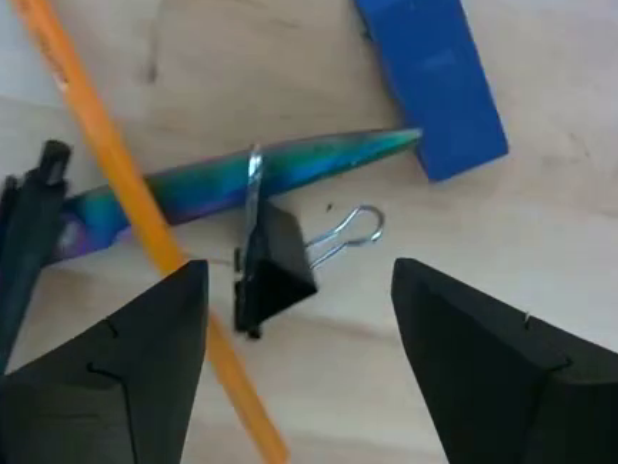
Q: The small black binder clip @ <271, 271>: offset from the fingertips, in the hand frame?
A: left by 0.009 m, then up by 0.009 m, then back by 0.010 m
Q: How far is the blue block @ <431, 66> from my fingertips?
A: ~0.057 m
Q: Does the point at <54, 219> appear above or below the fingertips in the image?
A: above
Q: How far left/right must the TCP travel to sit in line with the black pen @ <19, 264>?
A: left by 0.072 m
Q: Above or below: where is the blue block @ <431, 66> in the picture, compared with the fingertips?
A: above
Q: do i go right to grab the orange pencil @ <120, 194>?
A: no
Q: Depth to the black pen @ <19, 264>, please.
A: ~0.115 m
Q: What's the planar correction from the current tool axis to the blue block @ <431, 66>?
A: right by 0.027 m, then up by 0.048 m
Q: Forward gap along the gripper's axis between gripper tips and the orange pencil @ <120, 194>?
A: ~0.008 m
